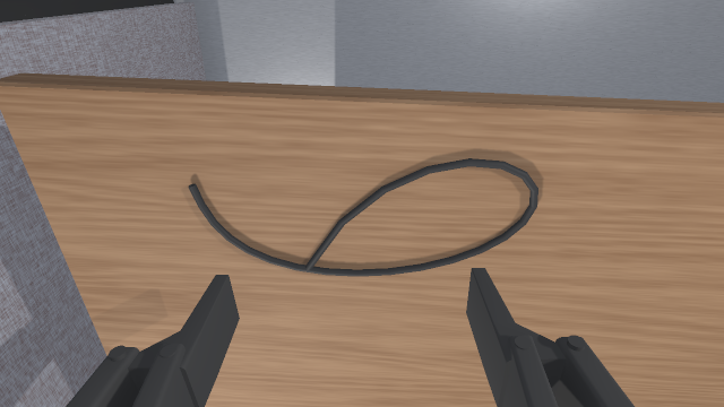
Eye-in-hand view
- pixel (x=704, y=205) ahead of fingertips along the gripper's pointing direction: 112 millimetres
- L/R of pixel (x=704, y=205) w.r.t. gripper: right
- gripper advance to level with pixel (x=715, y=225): 112 millimetres
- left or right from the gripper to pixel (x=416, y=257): right
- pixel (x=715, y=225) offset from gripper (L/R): right: 245 millimetres
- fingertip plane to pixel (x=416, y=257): 120 millimetres
